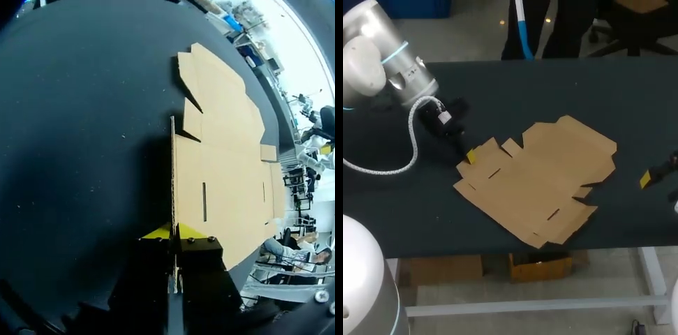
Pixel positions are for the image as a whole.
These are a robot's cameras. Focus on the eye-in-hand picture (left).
distance from camera to the box near x=224, y=160, in m? Digits only.
0.185
How far does the spot at pixel x=248, y=89 lie from the point of view of this shot, in m? Digits only.
0.345
The spot at pixel x=229, y=235 from the box near x=224, y=160, distance, in m? Digits only.
0.101
Is the spot at pixel x=280, y=98 located more distant from the camera compared to the spot at pixel x=140, y=98? Return a boolean.
true
Can you tell how far the spot at pixel x=179, y=154 is from the camera, in m? Digits only.
0.147
How far away does the spot at pixel x=77, y=152 sit from the point where this was shot, in m? Digits only.
0.097
